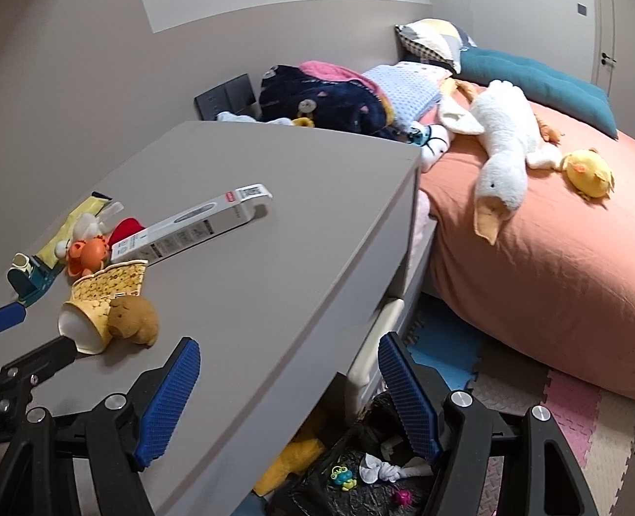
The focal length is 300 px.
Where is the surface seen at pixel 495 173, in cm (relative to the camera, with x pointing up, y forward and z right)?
(20.5, 62.6, 44.0)

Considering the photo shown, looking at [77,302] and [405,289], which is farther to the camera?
[405,289]

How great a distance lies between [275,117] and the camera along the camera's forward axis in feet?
2.087

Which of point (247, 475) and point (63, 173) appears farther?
point (63, 173)

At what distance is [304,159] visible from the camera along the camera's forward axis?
35.6cm

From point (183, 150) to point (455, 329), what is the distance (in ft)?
3.175

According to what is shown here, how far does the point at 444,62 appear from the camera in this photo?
131.3 cm

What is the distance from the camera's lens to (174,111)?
0.528 m

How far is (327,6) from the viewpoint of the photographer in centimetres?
78.0

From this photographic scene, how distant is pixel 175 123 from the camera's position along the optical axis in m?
0.542

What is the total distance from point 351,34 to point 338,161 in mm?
1001

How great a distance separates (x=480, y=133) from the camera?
79.7cm

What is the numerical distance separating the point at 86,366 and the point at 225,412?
0.140 metres

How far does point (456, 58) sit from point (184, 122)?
1.569 metres

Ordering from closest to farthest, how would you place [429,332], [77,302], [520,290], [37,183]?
1. [77,302]
2. [37,183]
3. [520,290]
4. [429,332]

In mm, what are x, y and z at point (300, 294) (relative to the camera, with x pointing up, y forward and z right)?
(-27, 223, -12)

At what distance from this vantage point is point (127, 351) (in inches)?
7.81

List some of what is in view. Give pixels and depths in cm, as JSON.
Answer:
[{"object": "black-lined bin", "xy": [351, 510], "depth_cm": 58.9}]
